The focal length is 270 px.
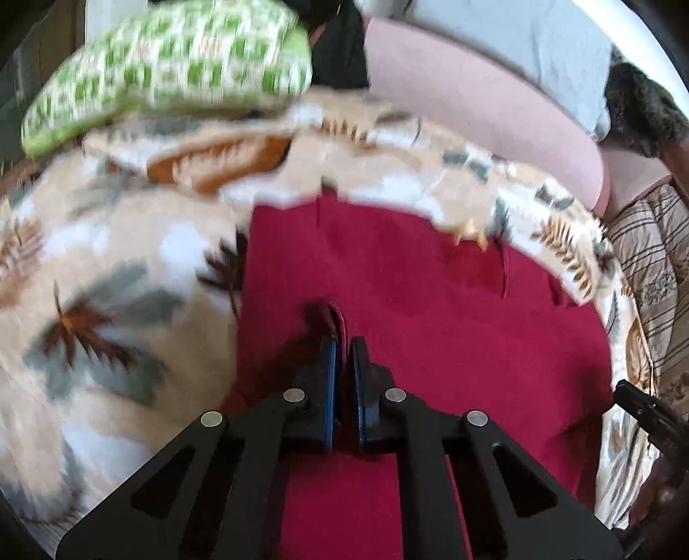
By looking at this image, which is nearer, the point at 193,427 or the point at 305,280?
the point at 193,427

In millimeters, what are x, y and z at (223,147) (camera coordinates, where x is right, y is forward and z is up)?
(-130, 247, 149)

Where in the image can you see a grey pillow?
(508, 47)

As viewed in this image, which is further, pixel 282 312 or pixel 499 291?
pixel 499 291

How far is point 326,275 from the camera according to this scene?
0.16 metres

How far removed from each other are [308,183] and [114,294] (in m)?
0.20

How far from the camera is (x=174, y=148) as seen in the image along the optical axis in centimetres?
23.0

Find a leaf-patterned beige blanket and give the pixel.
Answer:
(107, 267)

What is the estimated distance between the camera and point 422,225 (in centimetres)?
22.3

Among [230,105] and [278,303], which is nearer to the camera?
[278,303]

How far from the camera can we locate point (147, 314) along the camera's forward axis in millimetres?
147

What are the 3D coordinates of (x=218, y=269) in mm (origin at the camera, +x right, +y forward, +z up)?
(-90, 181, 9)

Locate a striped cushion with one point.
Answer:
(654, 254)

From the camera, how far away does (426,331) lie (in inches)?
6.60

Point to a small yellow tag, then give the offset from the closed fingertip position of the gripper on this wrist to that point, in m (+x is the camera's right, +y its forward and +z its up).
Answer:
[471,230], offset (0.131, 0.108, 0.087)

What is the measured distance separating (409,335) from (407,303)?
0.02 meters

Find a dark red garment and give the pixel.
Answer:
[422, 310]

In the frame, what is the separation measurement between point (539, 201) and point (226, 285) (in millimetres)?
444

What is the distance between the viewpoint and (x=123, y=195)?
0.650 ft

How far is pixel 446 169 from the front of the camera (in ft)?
0.94

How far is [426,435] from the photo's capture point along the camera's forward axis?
0.06 meters

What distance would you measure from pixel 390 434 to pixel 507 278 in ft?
0.79
